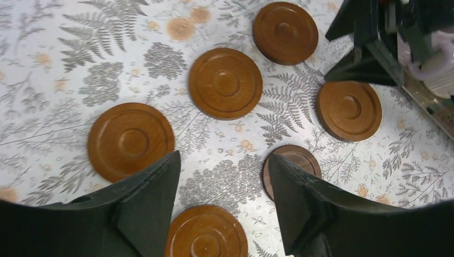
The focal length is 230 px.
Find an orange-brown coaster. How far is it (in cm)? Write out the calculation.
Location: (131, 139)
Opposite edges: (88, 157), (166, 118)
Apparent size = sqrt((166 - 88)^2 + (157 - 118)^2) = 87 px
Actual size ≈ 10.7 cm
Distance from the camera = focal length * actual size / apparent size = 230 * 10.7 / 87 = 28.3 cm
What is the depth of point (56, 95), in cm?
30.4
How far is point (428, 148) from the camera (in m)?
0.380
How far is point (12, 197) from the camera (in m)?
0.274
